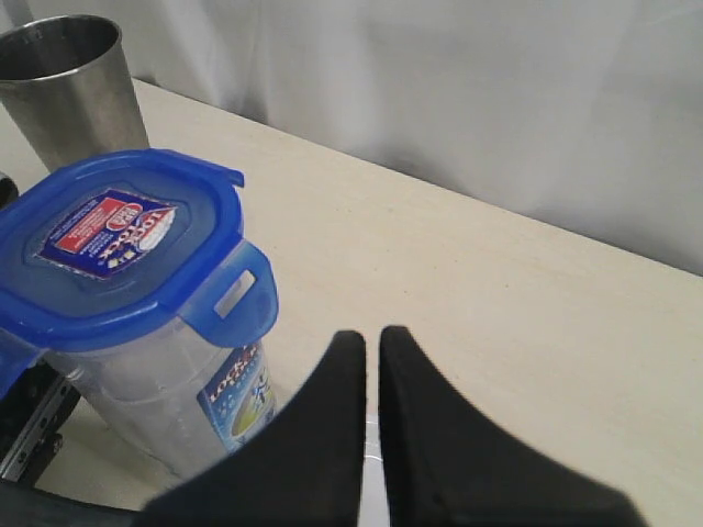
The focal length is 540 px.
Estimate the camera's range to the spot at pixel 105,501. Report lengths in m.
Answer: 0.296 m
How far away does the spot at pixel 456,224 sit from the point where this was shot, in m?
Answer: 0.447 m
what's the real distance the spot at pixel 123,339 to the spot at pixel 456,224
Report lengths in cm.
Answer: 32.6 cm
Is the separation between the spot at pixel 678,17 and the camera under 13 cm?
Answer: No
